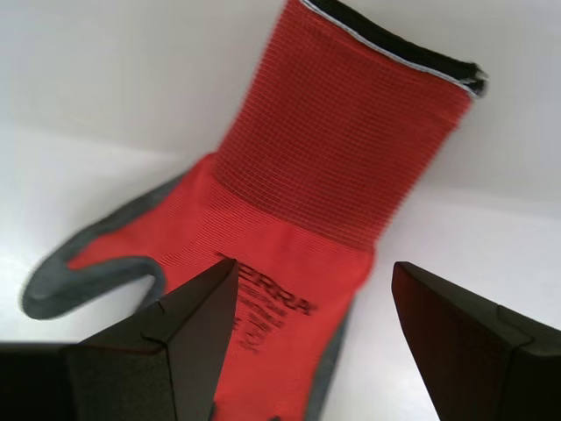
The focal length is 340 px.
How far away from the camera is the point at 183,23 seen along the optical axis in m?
0.153

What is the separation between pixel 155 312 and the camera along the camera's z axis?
6.8 centimetres

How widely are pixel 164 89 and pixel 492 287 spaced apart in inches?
6.80

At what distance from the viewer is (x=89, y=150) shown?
0.172 m

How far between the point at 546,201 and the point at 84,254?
195 millimetres

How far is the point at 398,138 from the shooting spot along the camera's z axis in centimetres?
12.2

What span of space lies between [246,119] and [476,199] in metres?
0.100

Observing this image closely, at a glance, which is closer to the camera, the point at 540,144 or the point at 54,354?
the point at 54,354

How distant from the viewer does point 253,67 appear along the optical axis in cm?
15.0

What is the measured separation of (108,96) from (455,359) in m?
0.179

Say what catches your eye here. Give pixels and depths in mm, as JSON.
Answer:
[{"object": "glove", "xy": [307, 211], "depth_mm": 133}]

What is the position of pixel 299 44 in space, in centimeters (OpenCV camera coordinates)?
(0.4, -6.0, 12.0)

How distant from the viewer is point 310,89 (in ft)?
0.401

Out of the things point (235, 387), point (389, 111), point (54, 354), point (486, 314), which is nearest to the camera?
point (54, 354)

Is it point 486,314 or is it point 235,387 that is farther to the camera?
point 235,387

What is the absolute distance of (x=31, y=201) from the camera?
7.20 inches

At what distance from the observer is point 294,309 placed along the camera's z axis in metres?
0.142

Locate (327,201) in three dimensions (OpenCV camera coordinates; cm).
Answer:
(1.5, -0.4, 13.2)
